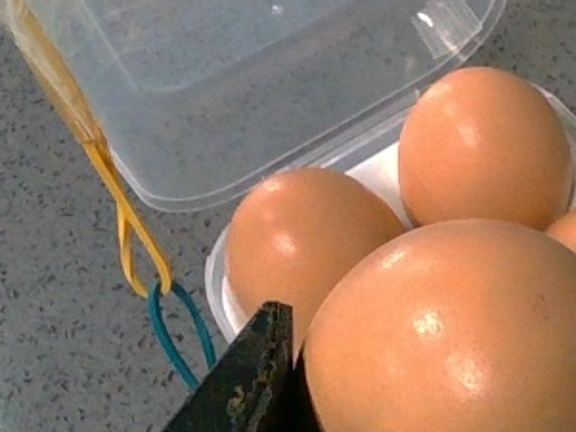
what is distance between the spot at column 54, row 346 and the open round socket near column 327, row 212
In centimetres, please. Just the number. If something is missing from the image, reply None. None
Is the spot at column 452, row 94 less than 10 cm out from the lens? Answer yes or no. No.
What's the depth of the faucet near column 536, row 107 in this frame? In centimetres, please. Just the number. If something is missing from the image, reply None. None
